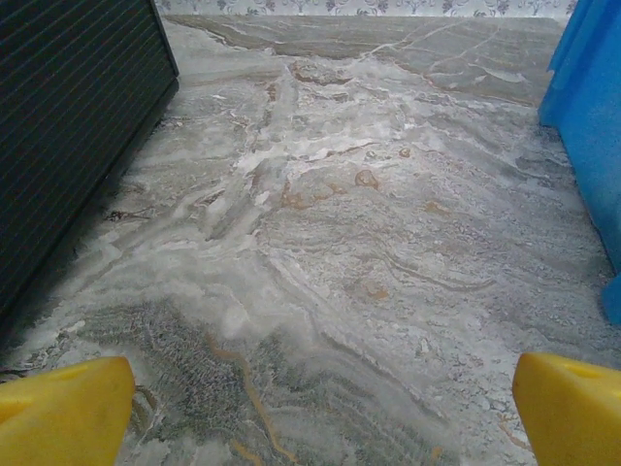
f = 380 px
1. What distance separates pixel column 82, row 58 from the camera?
7.1 in.
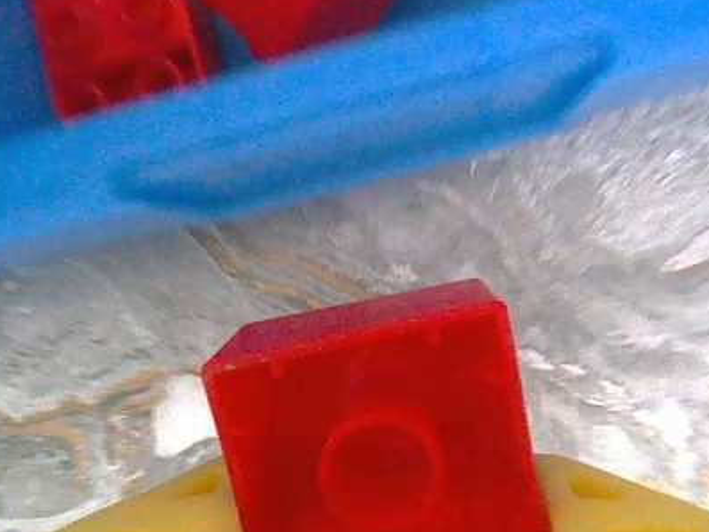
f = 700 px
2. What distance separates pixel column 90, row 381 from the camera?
6.5 in.
